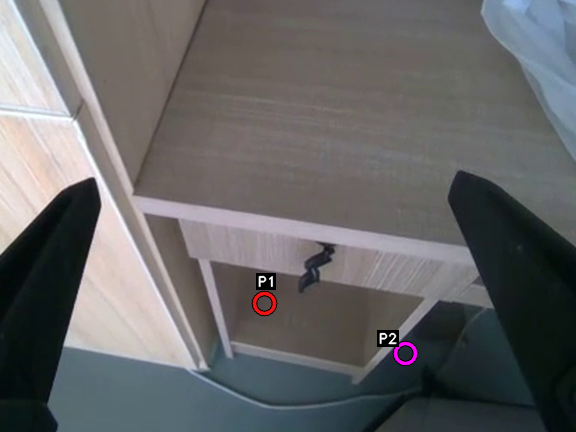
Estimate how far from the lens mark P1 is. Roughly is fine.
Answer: 90 cm
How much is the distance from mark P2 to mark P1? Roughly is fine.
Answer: 32 cm
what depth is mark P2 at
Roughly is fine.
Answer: 99 cm
